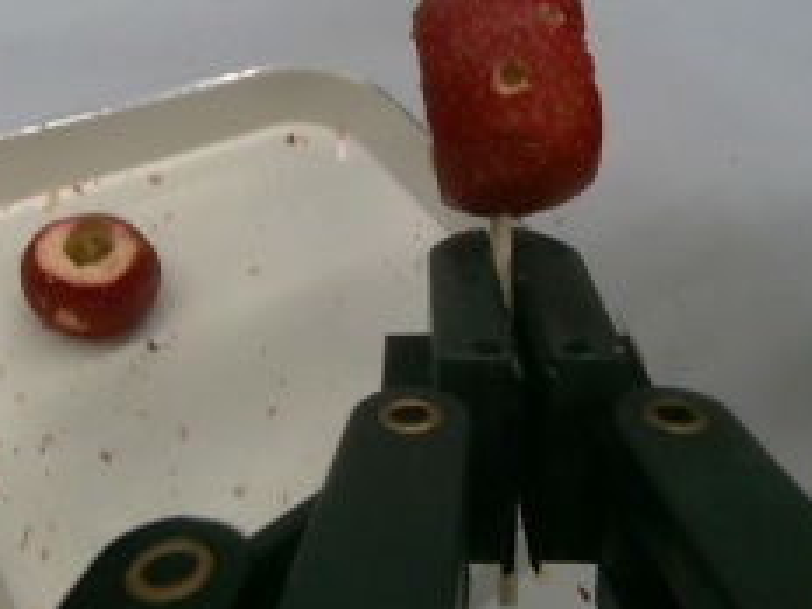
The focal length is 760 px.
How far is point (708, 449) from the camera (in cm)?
6.5
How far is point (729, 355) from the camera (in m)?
0.220
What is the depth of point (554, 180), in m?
0.087
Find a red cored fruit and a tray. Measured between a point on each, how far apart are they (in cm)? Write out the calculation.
Red cored fruit: at (92, 264), depth ≈ 17.0 cm
Tray: at (57, 439), depth ≈ 15.7 cm
Gap across the image ≈ 3.6 cm
Depth gap = 17.0 - 15.7 = 1.3 cm
Straight-line distance = sqrt(gap across the image^2 + depth gap^2) = sqrt(3.6^2 + 1.3^2) = 3.8 cm
